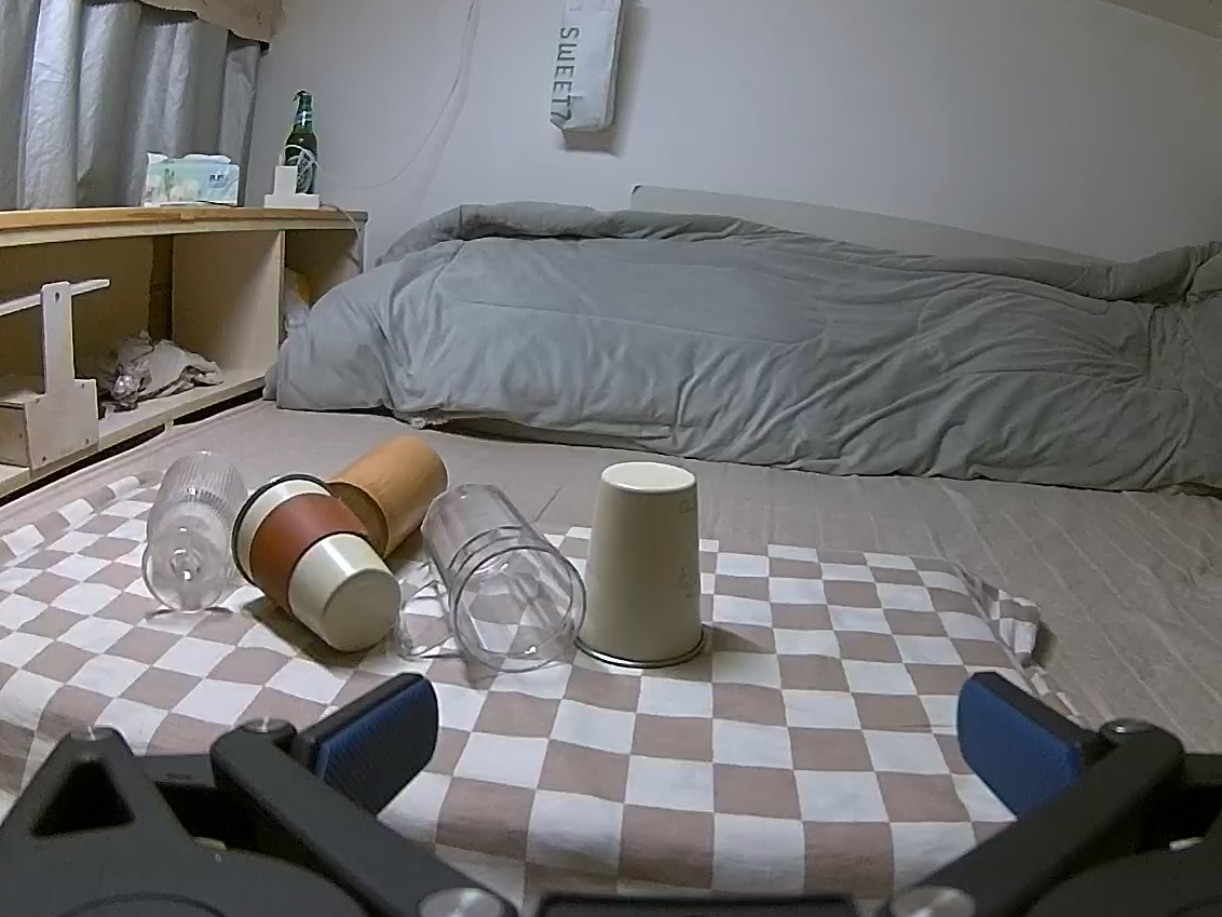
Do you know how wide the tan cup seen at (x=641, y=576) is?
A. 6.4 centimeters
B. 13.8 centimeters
A.
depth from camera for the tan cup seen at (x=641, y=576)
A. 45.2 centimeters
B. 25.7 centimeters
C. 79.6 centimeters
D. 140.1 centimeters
A.
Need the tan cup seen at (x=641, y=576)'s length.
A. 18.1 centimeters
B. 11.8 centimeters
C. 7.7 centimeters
B.
